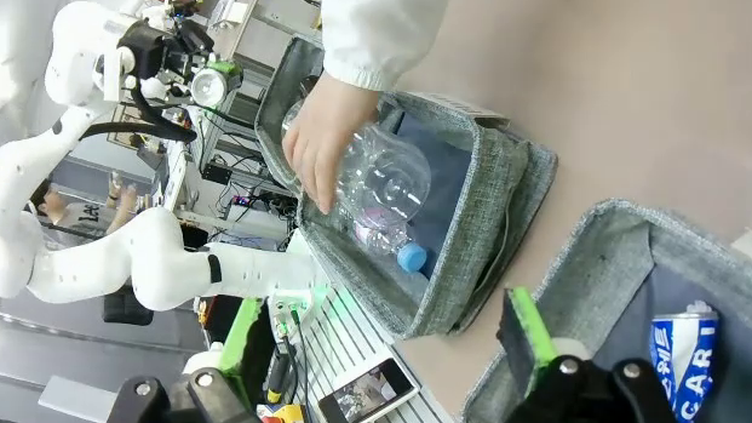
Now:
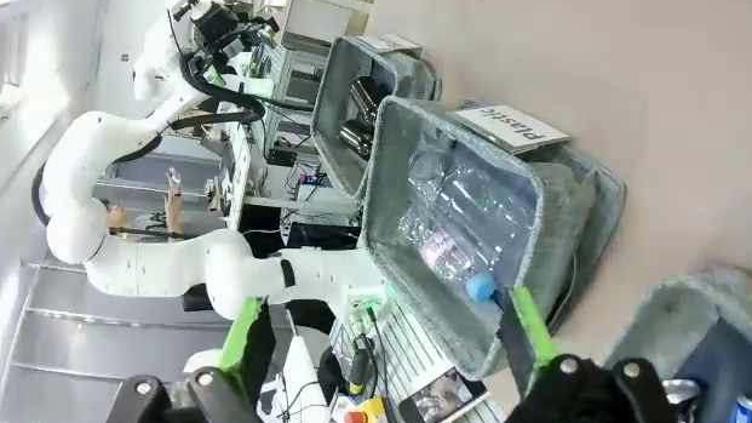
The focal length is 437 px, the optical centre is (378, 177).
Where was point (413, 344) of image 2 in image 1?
[336, 348]
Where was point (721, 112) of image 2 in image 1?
[646, 85]
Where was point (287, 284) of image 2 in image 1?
[213, 279]
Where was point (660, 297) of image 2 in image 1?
[593, 233]
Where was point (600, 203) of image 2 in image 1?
[531, 169]
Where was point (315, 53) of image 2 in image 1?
[263, 75]
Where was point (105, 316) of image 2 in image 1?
[23, 318]
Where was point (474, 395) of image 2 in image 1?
[398, 393]
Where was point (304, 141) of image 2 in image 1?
[239, 162]
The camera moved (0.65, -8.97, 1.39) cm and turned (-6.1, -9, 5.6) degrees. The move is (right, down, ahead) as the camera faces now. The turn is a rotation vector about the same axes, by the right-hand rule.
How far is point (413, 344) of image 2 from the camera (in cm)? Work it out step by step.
In image 1: (336, 348)
Lens distortion: too large to triangulate
Depth ~ 85.4 cm
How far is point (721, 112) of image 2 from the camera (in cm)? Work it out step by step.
In image 1: (646, 85)
Lens distortion: too large to triangulate
Depth ~ 27.0 cm
